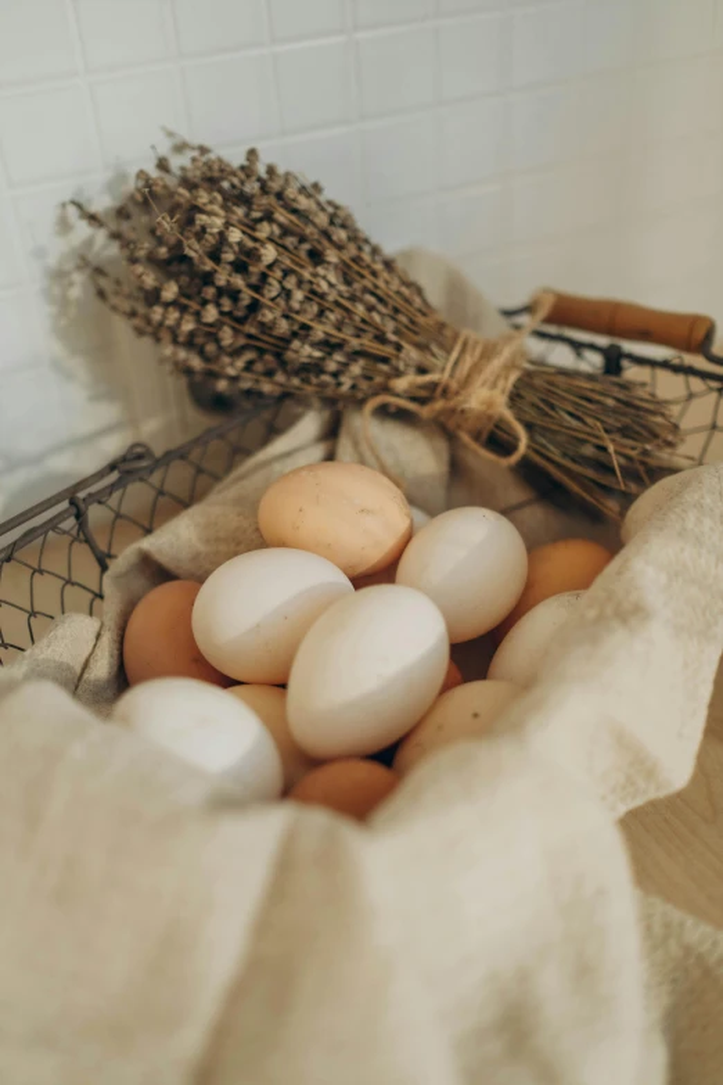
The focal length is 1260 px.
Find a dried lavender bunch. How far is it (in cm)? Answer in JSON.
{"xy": [337, 316], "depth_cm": 49.1}
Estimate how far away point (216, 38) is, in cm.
51.5
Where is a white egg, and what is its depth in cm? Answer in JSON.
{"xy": [367, 672], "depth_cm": 36.9}
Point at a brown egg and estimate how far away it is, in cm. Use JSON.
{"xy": [338, 516], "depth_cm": 43.4}
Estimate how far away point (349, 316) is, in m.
0.500
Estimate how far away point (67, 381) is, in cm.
55.1
